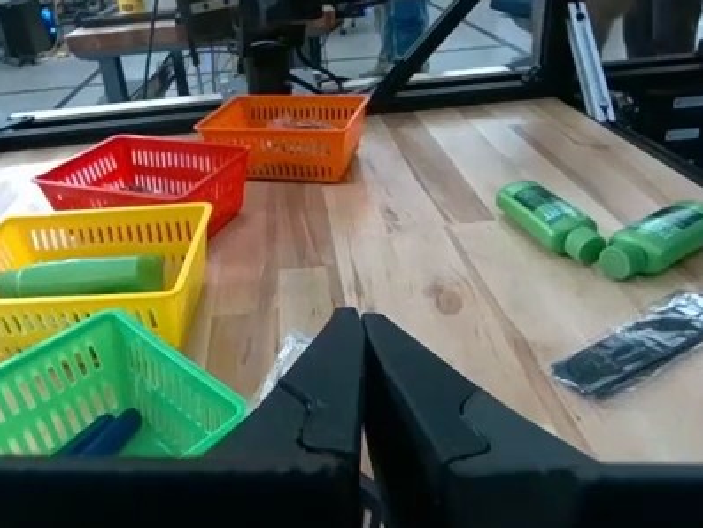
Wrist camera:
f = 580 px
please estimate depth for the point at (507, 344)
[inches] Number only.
15.1
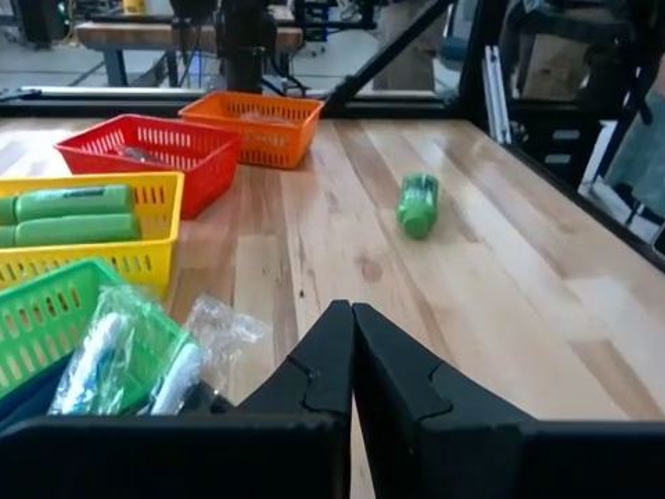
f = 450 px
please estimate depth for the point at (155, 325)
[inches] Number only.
9.1
